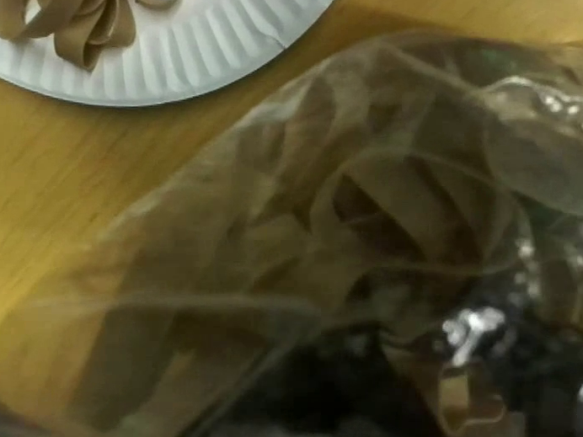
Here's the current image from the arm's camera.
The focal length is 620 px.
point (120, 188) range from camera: 30.3 cm
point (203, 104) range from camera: 27.8 cm
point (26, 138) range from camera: 29.7 cm
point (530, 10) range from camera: 24.3 cm
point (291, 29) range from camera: 24.7 cm
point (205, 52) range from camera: 25.8 cm
